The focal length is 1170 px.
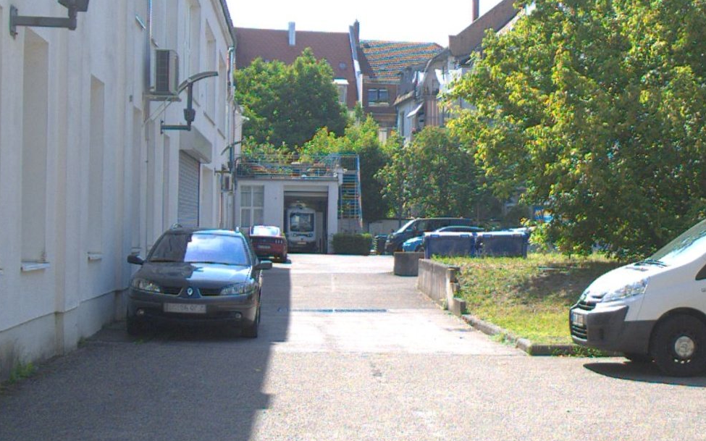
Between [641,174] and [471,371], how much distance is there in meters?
11.4

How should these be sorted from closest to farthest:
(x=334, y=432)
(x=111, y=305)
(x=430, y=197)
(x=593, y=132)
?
1. (x=334, y=432)
2. (x=111, y=305)
3. (x=593, y=132)
4. (x=430, y=197)

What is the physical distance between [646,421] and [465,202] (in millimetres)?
63846

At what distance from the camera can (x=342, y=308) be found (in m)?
22.5

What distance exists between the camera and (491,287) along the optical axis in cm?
2166

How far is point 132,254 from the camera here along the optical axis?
60.5 feet

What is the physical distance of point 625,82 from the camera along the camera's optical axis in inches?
869

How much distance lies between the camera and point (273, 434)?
8.36m

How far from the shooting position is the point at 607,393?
1078 centimetres

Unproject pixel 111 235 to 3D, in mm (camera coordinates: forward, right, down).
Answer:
(17087, -3481, 212)

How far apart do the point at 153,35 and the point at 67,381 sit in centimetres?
1202

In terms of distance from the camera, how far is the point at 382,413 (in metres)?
9.36

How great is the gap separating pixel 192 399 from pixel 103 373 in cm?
202

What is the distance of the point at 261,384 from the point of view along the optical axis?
36.3ft

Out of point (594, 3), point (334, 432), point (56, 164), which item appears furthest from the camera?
point (594, 3)

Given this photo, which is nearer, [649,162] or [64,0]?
[64,0]

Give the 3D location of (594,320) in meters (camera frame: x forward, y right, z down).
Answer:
(12.80, 2.66, 1.05)

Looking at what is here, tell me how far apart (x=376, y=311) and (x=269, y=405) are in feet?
40.8

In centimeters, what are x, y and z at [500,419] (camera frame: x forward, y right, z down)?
(911, 116, 148)

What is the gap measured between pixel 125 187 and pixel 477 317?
20.1ft

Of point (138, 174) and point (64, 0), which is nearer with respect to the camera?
point (64, 0)

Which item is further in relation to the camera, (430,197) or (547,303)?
(430,197)

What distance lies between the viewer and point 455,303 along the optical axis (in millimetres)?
21882
